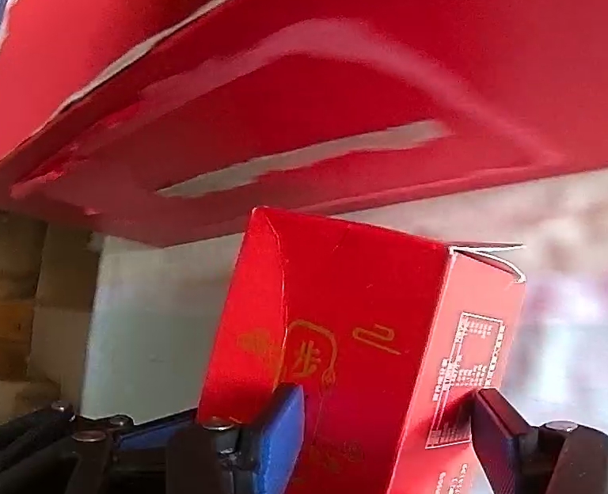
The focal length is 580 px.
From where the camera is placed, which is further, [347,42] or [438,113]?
[438,113]

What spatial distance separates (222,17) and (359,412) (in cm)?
8.5

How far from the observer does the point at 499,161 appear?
6.53 inches

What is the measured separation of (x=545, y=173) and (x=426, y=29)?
0.271 feet

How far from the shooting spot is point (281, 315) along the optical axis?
0.136 m

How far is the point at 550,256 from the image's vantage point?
164 mm

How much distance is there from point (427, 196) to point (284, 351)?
0.091 m

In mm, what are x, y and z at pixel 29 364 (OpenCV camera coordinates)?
(-1047, 432, 2024)

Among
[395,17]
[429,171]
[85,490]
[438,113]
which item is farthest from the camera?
[429,171]

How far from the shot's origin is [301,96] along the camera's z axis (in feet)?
0.461

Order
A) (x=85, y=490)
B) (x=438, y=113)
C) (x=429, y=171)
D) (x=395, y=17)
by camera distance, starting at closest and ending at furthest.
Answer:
1. (x=85, y=490)
2. (x=395, y=17)
3. (x=438, y=113)
4. (x=429, y=171)

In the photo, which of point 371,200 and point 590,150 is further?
point 371,200

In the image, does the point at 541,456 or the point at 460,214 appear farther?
the point at 460,214

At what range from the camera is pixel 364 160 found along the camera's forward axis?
17.8 centimetres

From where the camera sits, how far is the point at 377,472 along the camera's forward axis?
0.116m

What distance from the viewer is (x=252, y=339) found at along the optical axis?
0.453ft

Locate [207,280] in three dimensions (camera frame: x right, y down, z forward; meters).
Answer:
(-0.048, 0.017, 0.291)

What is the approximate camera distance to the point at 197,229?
0.275 m

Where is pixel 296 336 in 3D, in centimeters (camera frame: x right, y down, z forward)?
(-0.2, 2.0, 13.3)

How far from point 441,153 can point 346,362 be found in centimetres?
7.5

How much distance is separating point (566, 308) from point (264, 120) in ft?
0.328

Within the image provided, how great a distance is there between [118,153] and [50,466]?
0.124 meters

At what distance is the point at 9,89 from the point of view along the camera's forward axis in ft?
0.849
